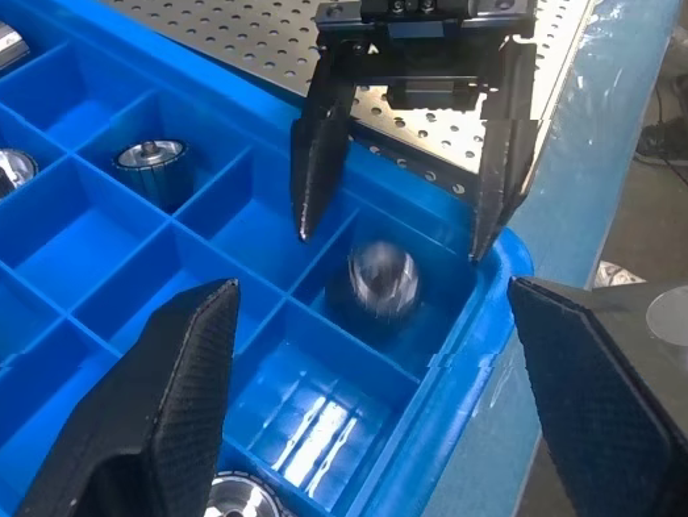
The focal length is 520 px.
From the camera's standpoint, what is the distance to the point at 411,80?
0.19 meters

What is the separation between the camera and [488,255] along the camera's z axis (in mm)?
187

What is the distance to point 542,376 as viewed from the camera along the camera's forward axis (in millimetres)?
91

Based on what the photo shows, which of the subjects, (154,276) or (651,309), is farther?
(651,309)

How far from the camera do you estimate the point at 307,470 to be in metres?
0.19

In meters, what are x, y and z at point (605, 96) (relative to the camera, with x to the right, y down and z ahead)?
(0.169, -0.105, 0.336)

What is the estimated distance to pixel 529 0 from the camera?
162mm

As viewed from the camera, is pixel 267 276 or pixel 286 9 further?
pixel 286 9

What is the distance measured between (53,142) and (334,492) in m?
0.18

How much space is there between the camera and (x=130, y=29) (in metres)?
0.23

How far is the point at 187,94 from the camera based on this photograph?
22.5cm

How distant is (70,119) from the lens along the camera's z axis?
256mm

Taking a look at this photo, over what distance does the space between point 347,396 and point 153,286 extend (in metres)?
0.09

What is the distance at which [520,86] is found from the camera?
16.6 centimetres

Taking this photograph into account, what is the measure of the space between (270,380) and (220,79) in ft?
0.42

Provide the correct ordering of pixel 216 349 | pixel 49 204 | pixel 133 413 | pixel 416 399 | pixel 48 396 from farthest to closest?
pixel 49 204 → pixel 48 396 → pixel 416 399 → pixel 216 349 → pixel 133 413

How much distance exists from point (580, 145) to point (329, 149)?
191 mm

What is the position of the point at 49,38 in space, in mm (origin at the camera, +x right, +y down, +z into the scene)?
(-149, -111, 249)

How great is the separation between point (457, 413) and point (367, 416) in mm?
61

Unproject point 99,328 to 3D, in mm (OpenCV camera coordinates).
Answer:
(-93, 27, 192)

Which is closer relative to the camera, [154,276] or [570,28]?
[154,276]

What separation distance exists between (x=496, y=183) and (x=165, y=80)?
15.4cm

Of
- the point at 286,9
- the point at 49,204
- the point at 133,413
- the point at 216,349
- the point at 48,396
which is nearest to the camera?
the point at 133,413
